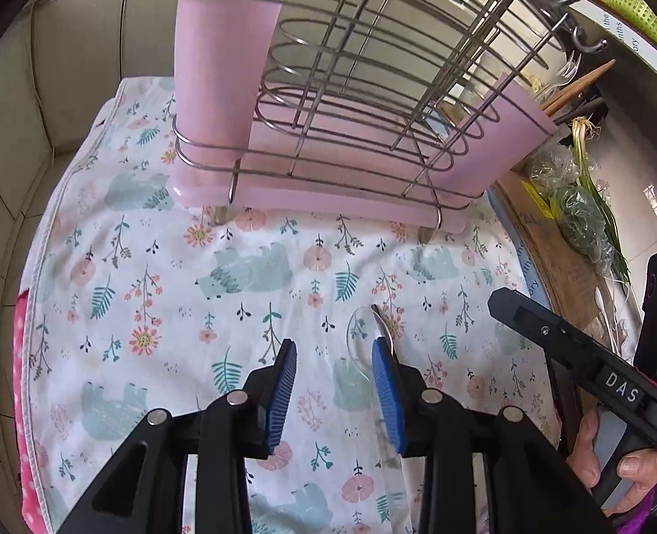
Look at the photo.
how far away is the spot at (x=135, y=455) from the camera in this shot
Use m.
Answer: Depth: 0.047 m.
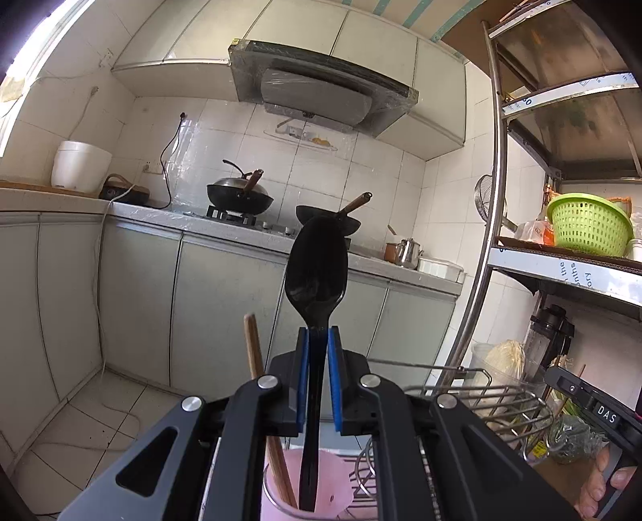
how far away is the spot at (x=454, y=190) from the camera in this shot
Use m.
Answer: Depth: 1.152 m.
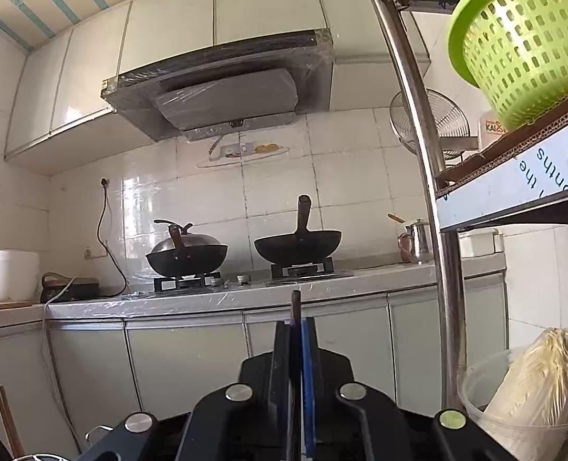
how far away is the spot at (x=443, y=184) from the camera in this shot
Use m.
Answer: Depth: 0.359 m.
